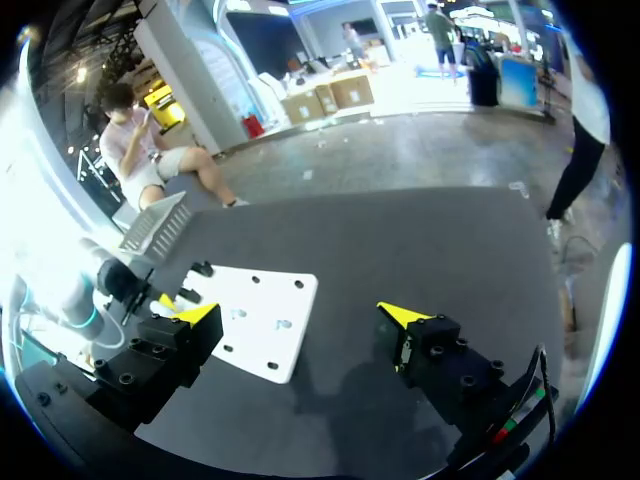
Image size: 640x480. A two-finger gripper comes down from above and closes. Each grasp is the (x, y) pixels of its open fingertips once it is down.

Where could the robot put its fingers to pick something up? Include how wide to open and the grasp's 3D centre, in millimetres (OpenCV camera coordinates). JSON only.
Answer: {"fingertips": [[204, 283], [216, 261]], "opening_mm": 53, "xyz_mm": [-193, 80, 389]}

